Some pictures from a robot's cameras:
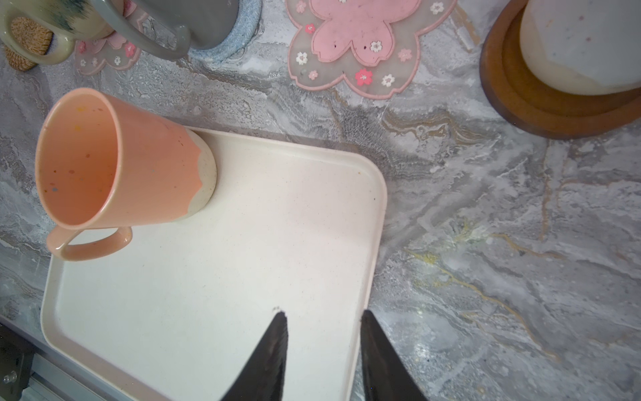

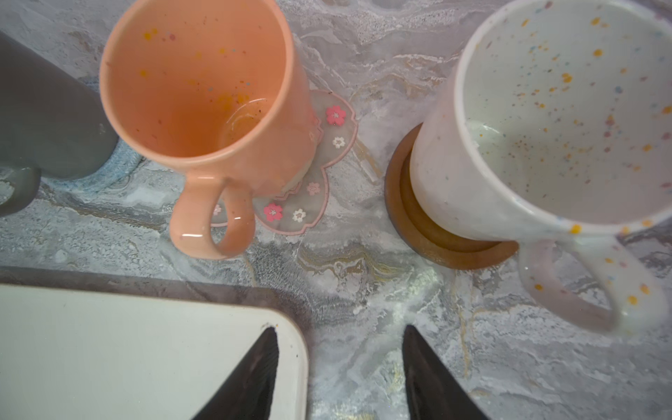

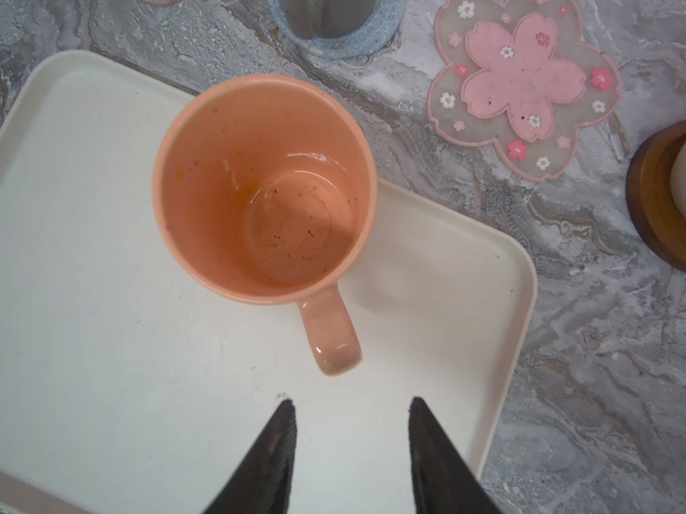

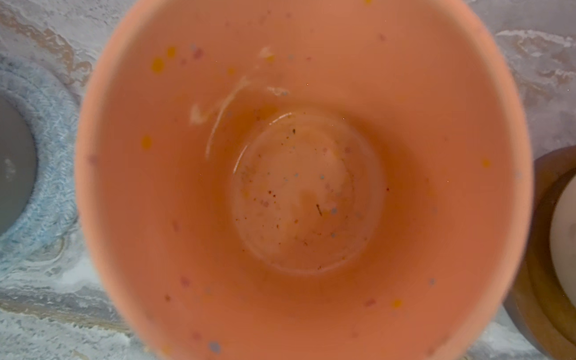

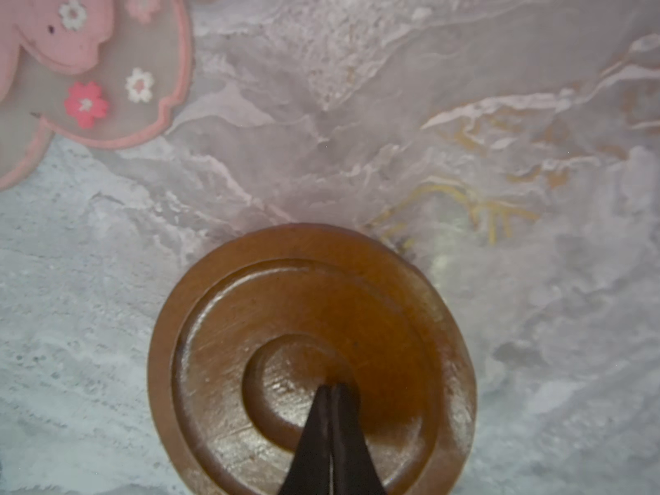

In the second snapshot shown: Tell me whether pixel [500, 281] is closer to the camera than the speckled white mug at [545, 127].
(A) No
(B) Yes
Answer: (A)
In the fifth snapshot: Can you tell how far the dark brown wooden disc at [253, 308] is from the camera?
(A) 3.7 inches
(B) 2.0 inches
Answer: (A)
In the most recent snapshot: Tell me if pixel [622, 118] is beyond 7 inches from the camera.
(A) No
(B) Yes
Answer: (A)
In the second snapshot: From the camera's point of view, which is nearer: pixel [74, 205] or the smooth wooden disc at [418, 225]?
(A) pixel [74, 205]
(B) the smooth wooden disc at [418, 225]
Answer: (B)
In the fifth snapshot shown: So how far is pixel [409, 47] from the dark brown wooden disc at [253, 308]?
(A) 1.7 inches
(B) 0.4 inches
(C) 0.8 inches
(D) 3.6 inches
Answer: (D)
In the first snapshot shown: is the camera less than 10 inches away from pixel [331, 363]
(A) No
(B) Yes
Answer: (B)
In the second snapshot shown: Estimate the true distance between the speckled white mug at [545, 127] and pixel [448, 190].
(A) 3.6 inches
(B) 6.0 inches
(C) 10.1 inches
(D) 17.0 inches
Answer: (A)
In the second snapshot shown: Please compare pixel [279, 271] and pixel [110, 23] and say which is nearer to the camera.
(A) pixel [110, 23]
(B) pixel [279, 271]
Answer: (B)
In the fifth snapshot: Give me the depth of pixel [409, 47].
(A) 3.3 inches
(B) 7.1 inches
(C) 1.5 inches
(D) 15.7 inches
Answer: (A)
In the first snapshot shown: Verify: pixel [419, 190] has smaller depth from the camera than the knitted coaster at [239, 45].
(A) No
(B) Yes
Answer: (B)
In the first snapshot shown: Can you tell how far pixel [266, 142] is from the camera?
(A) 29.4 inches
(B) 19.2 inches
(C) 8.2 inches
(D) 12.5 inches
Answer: (C)
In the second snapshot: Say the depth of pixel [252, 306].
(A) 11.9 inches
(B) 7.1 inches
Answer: (B)
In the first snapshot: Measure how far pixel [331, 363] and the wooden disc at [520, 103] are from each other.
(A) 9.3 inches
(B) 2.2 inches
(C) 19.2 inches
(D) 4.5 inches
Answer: (A)
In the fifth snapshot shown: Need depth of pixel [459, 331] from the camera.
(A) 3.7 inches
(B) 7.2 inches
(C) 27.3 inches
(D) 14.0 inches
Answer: (A)
